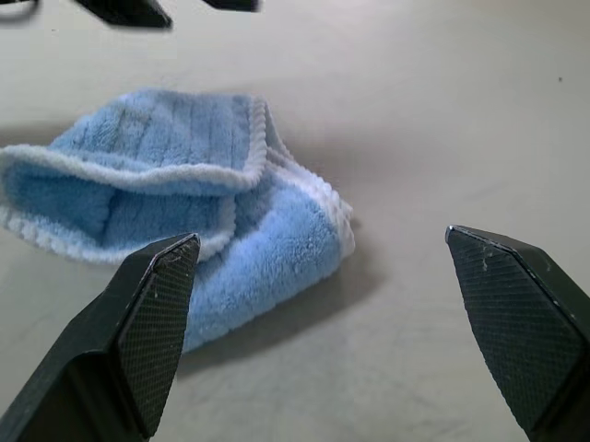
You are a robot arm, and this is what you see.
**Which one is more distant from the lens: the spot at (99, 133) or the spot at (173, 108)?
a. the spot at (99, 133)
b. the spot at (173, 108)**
b

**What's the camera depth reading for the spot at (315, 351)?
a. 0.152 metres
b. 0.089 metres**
a

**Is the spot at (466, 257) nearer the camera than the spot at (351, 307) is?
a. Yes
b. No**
a

